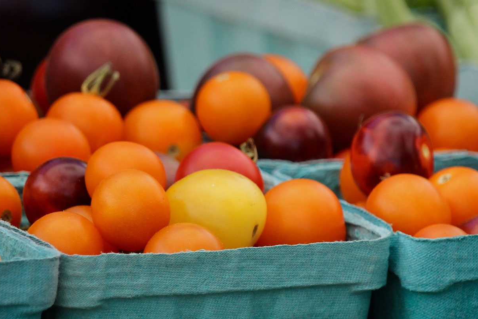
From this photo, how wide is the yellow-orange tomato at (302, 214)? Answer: 1.0 inches.
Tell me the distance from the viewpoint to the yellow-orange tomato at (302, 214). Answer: 14.8 inches.
